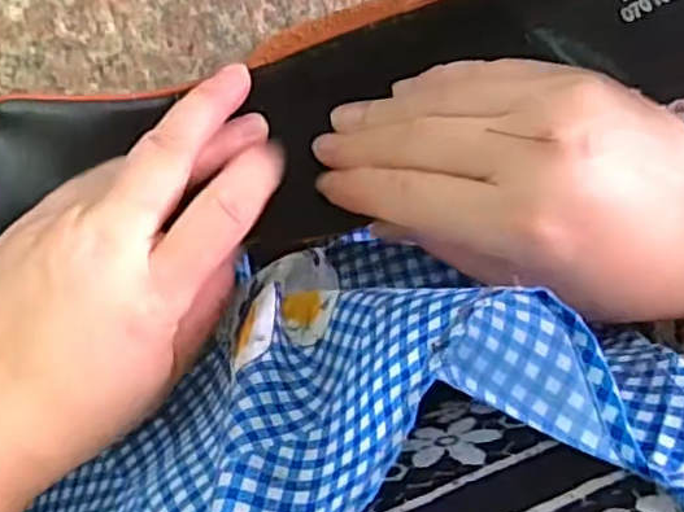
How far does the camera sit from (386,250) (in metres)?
0.295

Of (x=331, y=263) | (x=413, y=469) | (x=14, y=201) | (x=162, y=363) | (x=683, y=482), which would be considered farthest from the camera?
(x=331, y=263)

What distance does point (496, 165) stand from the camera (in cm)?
22.6

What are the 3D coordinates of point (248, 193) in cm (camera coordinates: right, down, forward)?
(-3.0, -2.0, 23.8)

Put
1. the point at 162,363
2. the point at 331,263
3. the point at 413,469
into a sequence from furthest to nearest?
the point at 331,263
the point at 162,363
the point at 413,469

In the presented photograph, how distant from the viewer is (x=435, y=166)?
0.240 metres

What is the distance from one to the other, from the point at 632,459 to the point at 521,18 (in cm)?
15.3

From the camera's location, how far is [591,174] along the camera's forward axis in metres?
0.220

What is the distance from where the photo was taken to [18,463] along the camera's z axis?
9.07 inches

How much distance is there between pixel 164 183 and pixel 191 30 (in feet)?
0.243

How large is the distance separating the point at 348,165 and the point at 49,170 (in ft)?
0.352

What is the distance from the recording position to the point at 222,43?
28.1 centimetres

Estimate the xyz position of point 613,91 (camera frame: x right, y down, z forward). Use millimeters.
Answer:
(84, -52, 238)

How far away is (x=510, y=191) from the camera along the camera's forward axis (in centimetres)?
22.4

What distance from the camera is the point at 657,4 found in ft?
0.809

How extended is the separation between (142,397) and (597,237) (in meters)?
0.145

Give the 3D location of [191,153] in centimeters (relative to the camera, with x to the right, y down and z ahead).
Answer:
(-4.9, -3.4, 24.3)

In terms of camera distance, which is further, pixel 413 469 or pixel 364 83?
pixel 364 83

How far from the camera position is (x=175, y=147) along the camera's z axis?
0.791 feet

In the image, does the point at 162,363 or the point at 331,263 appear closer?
the point at 162,363

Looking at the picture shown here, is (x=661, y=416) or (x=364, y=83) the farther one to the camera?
(x=364, y=83)

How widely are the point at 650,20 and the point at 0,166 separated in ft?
0.744

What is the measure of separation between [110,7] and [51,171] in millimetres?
65
